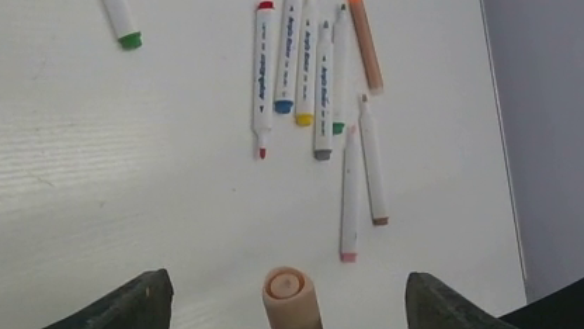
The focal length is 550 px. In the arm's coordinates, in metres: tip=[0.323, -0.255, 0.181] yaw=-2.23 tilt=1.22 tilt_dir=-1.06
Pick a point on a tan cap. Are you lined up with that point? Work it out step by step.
Tan cap: pixel (291, 297)
Going straight down, the gripper lands at: (40, 294)
Offset right in the picture ≈ -0.011 m (measured in the arm's xy plane; from this camera angle, the point appears right of the landing spot)
Offset up in the picture ≈ -0.004 m
Picture right, in the arm's axes = (cos(yaw), sin(yaw)) = (cos(-2.23), sin(-2.23)) = (-0.612, -0.790)
Picture up, in the arm's axes = (-sin(yaw), cos(yaw)) = (0.790, -0.612)
Move = offset right × picture right + offset up × picture up = -0.011 × (-0.612, -0.790) + (-0.004) × (0.790, -0.612) = (0.004, 0.011) m
Goal = tip + move = (0.323, -0.255) + (0.004, 0.011) = (0.327, -0.244) m
Distance to move = √(0.004² + 0.011²) = 0.012 m
Lined up (within 0.02 m)? 0.012 < 0.02, so yes
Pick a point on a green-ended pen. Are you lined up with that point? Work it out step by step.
Green-ended pen: pixel (128, 34)
Going straight down, the gripper lands at: (40, 294)
Offset right in the picture ≈ 0.031 m
Offset up in the picture ≈ 0.142 m
Picture right, in the arm's axes = (cos(yaw), sin(yaw)) = (cos(-2.23), sin(-2.23)) = (-0.612, -0.790)
Picture up, in the arm's axes = (-sin(yaw), cos(yaw)) = (0.790, -0.612)
Move = offset right × picture right + offset up × picture up = 0.031 × (-0.612, -0.790) + 0.142 × (0.790, -0.612) = (0.093, -0.111) m
Goal = tip + move = (0.323, -0.255) + (0.093, -0.111) = (0.416, -0.366) m
Distance to move = √(0.093² + (-0.111)²) = 0.145 m
Lined up (within 0.02 m)? 0.145 ≥ 0.02, so no
